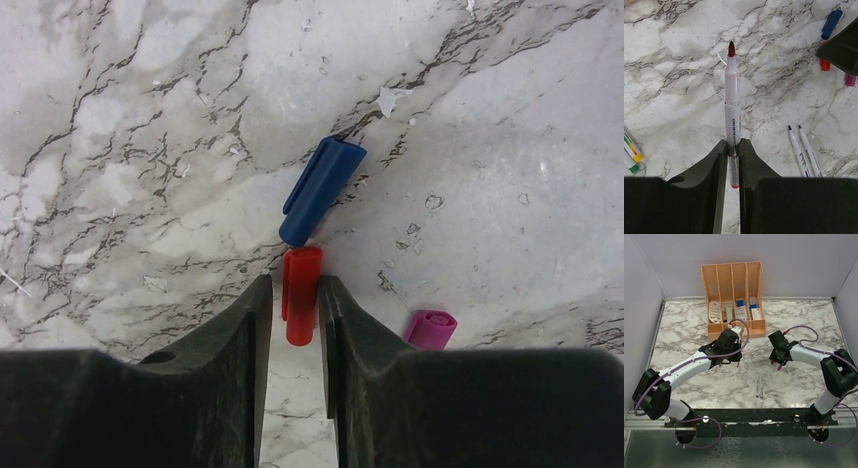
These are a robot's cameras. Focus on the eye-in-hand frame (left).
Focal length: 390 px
Measured from the camera, the blue cap at (322, 188) is 13 cm away.
The spot at pixel (299, 410) is at a depth of 18 cm.
Of the spot at pixel (544, 117) and the magenta cap at (431, 327), the camera is closer to the spot at pixel (544, 117).
In camera coordinates, the red cap at (301, 293) has a depth of 15 cm.
Ranking the spot at pixel (24, 316) and the spot at pixel (317, 349) by depth, the farther comes out as the spot at pixel (24, 316).
Of the two, the spot at pixel (415, 118) and the spot at pixel (253, 202), the one nearest the camera is the spot at pixel (415, 118).
The spot at pixel (453, 247) lies at roughly 14 cm from the camera.
